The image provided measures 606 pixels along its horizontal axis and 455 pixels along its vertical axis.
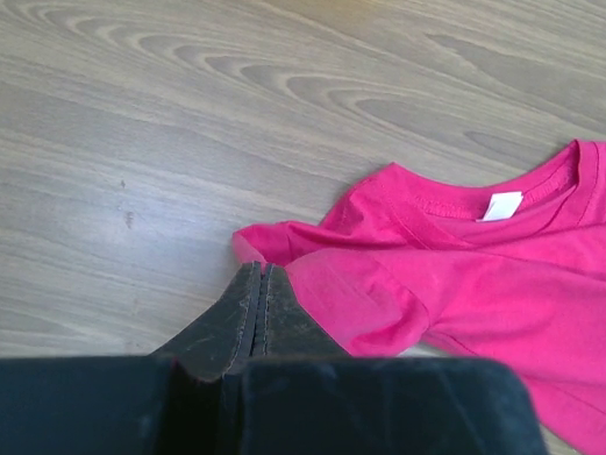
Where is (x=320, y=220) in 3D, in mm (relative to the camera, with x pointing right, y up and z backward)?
(13, 5, -342)

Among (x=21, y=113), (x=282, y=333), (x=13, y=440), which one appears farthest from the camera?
(x=21, y=113)

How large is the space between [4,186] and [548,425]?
439 millimetres

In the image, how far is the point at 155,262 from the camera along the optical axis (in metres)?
0.31

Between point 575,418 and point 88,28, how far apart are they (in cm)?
47.6

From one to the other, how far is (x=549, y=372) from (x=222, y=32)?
360mm

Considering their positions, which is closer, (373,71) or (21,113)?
(21,113)

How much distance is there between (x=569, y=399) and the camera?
36.9 cm

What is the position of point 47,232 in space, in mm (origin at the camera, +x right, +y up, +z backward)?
(-173, -3, -298)

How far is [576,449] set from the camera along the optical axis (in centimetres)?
37.2

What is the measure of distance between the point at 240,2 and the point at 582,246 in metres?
0.34

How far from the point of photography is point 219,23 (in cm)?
34.0

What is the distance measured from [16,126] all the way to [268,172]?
6.95 inches

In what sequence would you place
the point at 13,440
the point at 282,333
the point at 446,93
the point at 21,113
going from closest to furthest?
1. the point at 13,440
2. the point at 282,333
3. the point at 21,113
4. the point at 446,93

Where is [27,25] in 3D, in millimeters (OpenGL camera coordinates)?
(-195, 143, -309)

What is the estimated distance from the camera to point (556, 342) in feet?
1.18

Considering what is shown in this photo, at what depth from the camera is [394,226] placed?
0.34 m

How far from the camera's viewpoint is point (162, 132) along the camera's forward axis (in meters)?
0.32

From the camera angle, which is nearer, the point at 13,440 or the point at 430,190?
the point at 13,440

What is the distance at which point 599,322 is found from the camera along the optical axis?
0.37 meters

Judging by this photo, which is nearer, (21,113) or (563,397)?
(21,113)

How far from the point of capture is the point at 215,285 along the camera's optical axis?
0.32m

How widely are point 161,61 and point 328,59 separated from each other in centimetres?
12.8
